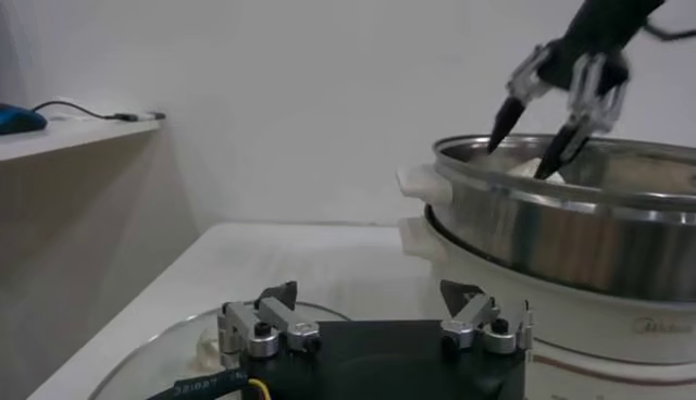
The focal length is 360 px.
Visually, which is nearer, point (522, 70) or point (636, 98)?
point (522, 70)

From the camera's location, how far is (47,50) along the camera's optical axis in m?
0.654

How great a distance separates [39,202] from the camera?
0.749 m

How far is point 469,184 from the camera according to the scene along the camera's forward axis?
11.48 inches

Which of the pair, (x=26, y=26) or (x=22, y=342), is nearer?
(x=26, y=26)

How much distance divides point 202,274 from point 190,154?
0.276m

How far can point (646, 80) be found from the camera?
627 millimetres

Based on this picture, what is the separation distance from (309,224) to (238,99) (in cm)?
27.7

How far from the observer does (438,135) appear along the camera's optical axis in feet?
2.215

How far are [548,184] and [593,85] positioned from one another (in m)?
0.106

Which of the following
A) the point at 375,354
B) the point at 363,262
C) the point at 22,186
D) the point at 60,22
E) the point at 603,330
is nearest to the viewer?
the point at 375,354

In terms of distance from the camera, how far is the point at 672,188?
0.390 m

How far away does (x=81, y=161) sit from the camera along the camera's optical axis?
71.7 cm

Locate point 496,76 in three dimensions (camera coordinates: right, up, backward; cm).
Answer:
(25.9, 22.6, -63.5)

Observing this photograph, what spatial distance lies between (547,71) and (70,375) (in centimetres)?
56.2

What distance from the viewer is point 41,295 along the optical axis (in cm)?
82.7

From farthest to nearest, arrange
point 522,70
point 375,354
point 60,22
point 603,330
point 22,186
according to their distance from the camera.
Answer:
point 22,186, point 60,22, point 522,70, point 603,330, point 375,354

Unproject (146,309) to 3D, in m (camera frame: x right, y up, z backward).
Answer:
(-0.268, -0.138, -0.463)

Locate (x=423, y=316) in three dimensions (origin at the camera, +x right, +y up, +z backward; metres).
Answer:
(0.092, -0.145, -0.458)

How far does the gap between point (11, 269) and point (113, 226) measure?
28.4cm

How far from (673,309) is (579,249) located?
6.7 cm

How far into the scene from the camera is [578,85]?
292 millimetres

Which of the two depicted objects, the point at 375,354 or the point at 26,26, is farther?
the point at 26,26
